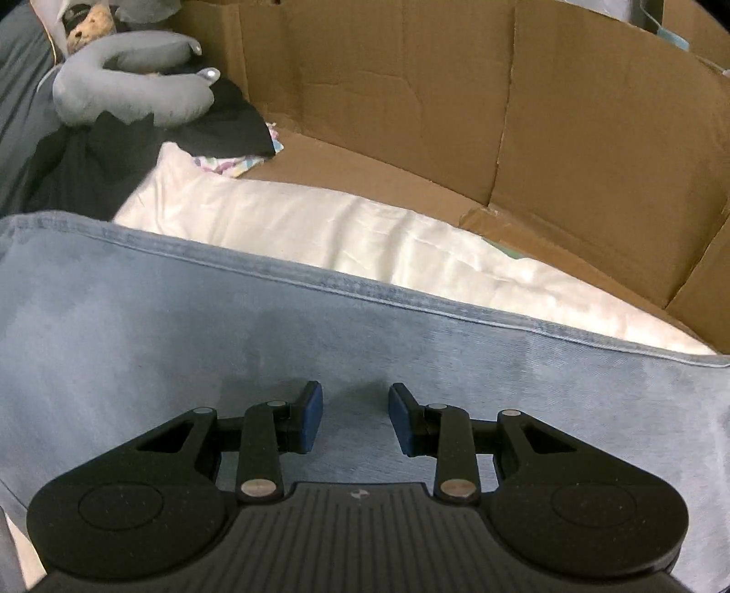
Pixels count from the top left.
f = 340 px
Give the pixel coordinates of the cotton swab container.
cotton swab container not visible
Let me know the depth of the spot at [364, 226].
11 in
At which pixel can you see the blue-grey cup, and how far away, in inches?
not visible
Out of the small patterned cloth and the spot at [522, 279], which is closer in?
the spot at [522, 279]
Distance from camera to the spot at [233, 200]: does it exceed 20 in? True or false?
false
